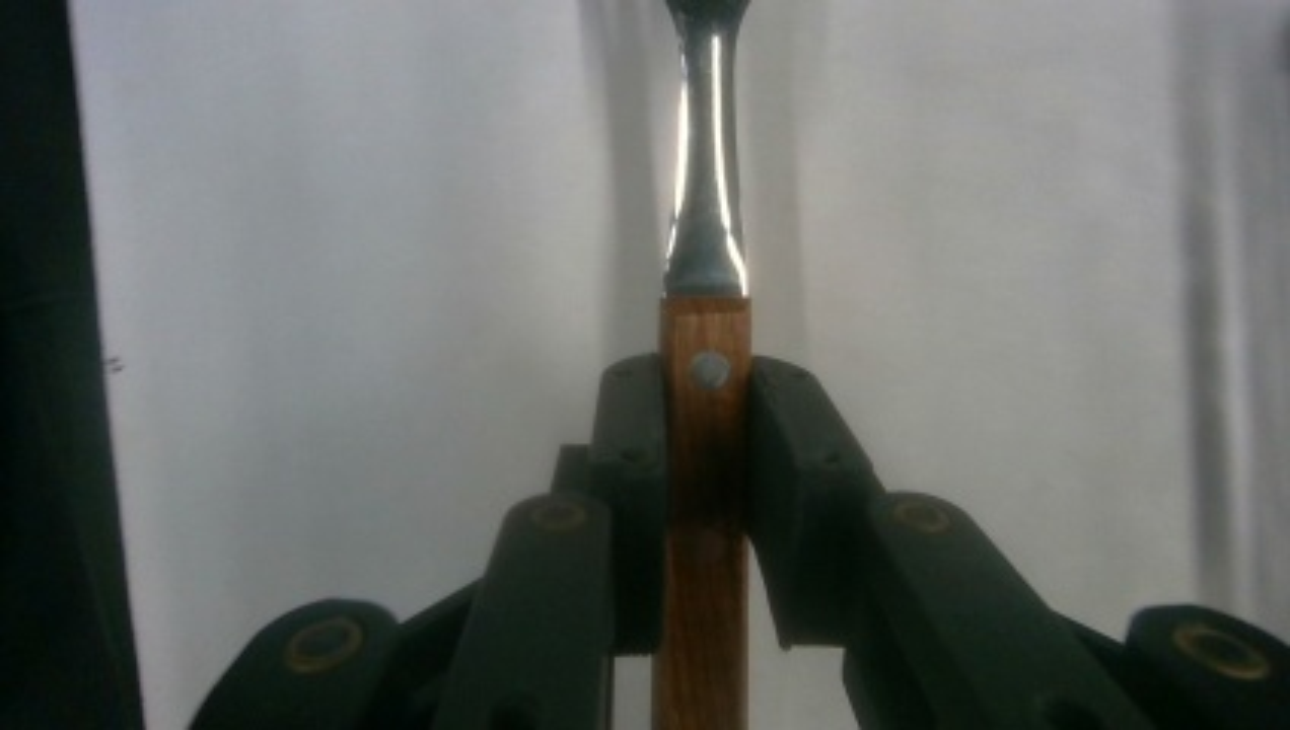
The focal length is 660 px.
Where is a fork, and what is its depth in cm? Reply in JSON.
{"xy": [704, 424], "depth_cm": 9.1}
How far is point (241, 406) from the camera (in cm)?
12.6
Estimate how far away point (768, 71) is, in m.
0.128
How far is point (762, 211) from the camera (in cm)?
12.9
